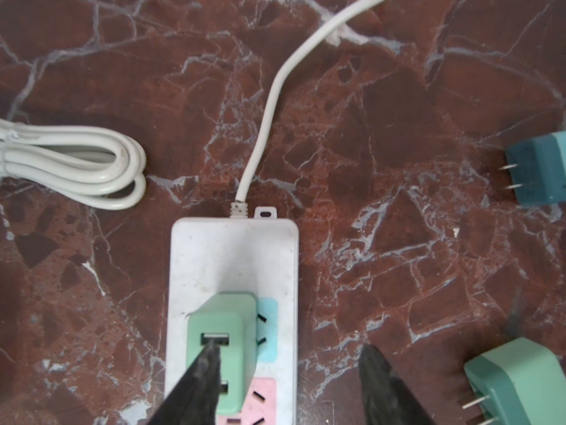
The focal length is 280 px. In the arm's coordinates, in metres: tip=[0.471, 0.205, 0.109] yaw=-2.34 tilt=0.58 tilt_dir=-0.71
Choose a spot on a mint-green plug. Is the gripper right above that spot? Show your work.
Mint-green plug: pixel (219, 335)
Spot straight below the gripper: (287, 303)
Gap right in the picture ≈ -0.028 m
Gap up in the picture ≈ -0.002 m
Picture right, in the arm's axes = (cos(yaw), sin(yaw)) = (cos(-2.34), sin(-2.34)) = (-0.696, -0.718)
Picture up, in the arm's axes = (-sin(yaw), cos(yaw)) = (0.718, -0.696)
Move = gap right * picture right + gap up * picture up = -0.028 * (-0.696, -0.718) + (-0.002) * (0.718, -0.696) = (0.018, 0.021) m
Target = tip + move = (0.471, 0.205) + (0.018, 0.021) = (0.489, 0.226) m
Distance to move = sqrt(0.018^2 + 0.021^2) = 0.028 m
Lined up (within 0.02 m)? 0.028 >= 0.02, so no
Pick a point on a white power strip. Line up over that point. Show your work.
White power strip: pixel (235, 249)
Spot straight below the gripper: (287, 303)
Gap right in the picture ≈ -0.031 m
Gap up in the picture ≈ 0.030 m
Picture right, in the arm's axes = (cos(yaw), sin(yaw)) = (cos(-2.34), sin(-2.34)) = (-0.696, -0.718)
Picture up, in the arm's axes = (-sin(yaw), cos(yaw)) = (0.718, -0.696)
Move = gap right * picture right + gap up * picture up = -0.031 * (-0.696, -0.718) + 0.030 * (0.718, -0.696) = (0.043, 0.001) m
Target = tip + move = (0.471, 0.205) + (0.043, 0.001) = (0.514, 0.206) m
Distance to move = sqrt(0.043^2 + 0.001^2) = 0.043 m
Lined up to begin with (within 0.02 m)? 0.043 >= 0.02, so no
